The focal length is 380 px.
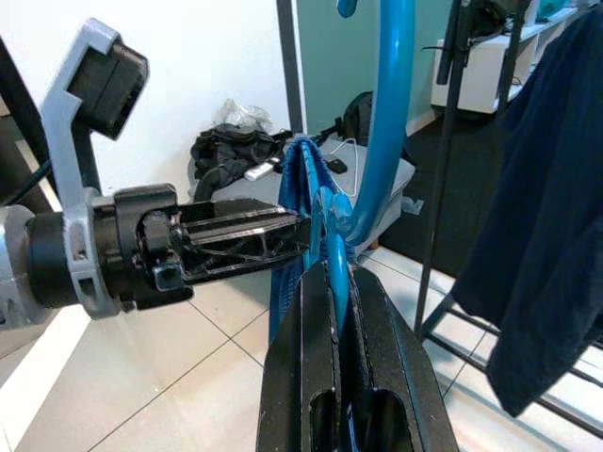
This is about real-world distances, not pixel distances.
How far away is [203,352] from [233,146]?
567 millimetres

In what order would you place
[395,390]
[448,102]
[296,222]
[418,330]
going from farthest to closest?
[418,330], [448,102], [296,222], [395,390]

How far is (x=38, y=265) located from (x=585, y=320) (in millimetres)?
561

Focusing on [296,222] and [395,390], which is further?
[296,222]

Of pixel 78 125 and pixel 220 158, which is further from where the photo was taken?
pixel 220 158

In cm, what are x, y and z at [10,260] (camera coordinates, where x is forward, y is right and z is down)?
(15.5, -11.8, 1.7)

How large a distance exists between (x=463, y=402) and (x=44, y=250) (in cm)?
95.0

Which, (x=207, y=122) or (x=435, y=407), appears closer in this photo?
(x=435, y=407)

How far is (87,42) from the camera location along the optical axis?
0.15 m

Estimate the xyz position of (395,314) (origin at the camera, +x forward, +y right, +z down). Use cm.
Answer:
(8.1, 2.0, 2.0)

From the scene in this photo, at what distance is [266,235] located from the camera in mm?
160

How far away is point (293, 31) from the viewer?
118.4 centimetres

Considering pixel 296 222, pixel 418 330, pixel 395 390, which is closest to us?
pixel 395 390

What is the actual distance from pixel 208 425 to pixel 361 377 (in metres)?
0.97

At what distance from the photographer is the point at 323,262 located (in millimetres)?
88

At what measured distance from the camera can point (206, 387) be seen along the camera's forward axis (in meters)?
0.95

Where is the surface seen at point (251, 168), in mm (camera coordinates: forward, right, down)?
(1084, -142, -147)

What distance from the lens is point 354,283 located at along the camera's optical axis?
0.08 m

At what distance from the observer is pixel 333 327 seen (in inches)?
2.89

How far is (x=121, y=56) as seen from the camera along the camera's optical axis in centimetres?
15.9

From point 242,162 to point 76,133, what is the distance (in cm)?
91.5

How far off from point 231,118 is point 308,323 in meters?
1.07

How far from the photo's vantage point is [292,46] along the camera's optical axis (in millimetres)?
1202
